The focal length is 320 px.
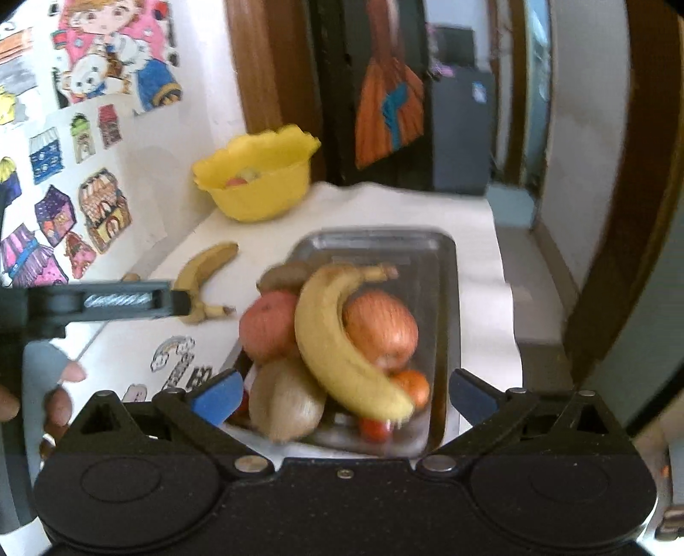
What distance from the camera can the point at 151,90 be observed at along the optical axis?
361 millimetres

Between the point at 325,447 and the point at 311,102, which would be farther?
the point at 311,102

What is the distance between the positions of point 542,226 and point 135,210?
5.571 ft

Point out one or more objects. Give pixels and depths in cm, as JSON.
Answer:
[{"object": "banana", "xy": [338, 338], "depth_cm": 21.9}, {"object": "metal tray", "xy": [449, 274], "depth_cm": 32.9}]

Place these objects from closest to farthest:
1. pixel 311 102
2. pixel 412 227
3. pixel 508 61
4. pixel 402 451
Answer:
pixel 402 451 → pixel 412 227 → pixel 311 102 → pixel 508 61

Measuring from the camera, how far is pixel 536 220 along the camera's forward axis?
149.0cm

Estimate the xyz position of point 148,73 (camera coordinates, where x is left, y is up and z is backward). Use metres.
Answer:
(0.313, 0.349, -0.340)

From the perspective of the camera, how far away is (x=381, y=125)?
3.073 feet

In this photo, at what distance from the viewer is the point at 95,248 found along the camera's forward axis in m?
0.32

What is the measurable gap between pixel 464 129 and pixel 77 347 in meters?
1.92

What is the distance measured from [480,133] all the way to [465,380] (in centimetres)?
192.4

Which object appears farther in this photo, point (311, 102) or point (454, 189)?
point (454, 189)

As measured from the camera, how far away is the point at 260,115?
520mm

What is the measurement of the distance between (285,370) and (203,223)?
1.387 ft

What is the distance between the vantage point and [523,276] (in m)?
1.31

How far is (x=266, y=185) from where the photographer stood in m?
0.43

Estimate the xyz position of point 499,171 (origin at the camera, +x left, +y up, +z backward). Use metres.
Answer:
(-1.159, 0.929, -2.096)

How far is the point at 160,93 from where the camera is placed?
1.251 feet
